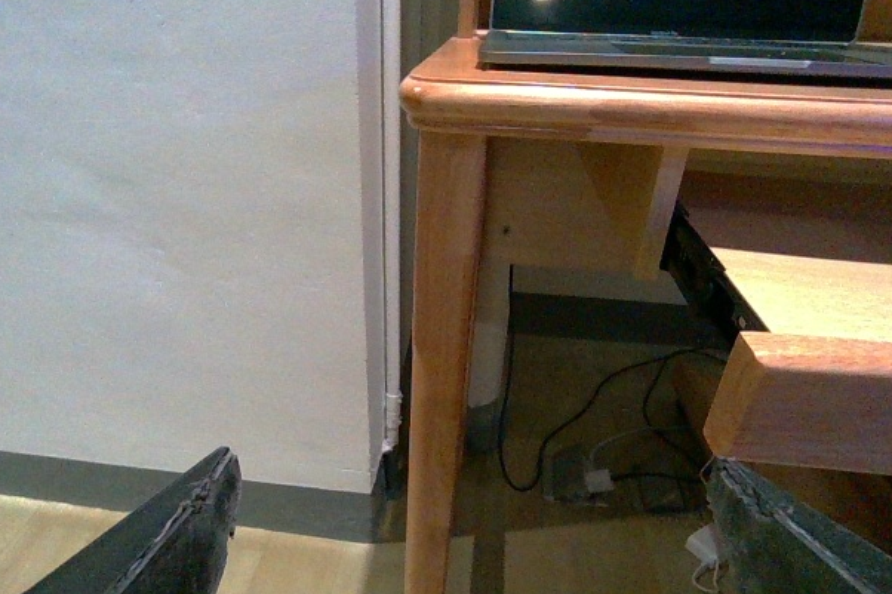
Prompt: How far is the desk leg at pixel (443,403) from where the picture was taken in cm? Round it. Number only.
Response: 43

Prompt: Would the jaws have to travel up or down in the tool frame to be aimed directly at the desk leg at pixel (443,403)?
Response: down

